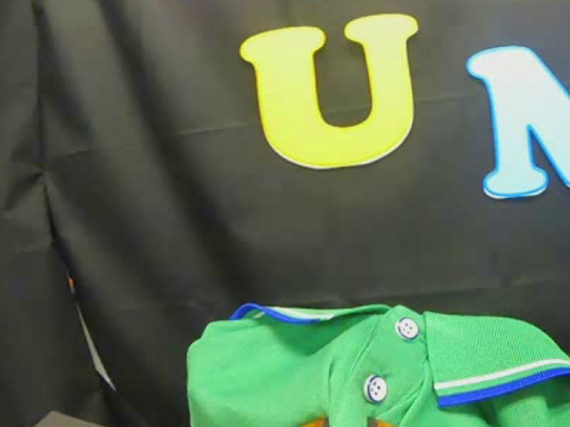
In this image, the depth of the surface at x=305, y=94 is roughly 81 centimeters.
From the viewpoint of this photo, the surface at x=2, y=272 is 76 centimeters away.
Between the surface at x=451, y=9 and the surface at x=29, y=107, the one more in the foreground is the surface at x=451, y=9.
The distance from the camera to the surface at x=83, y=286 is 89 centimeters.
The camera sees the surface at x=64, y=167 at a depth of 87 centimeters.
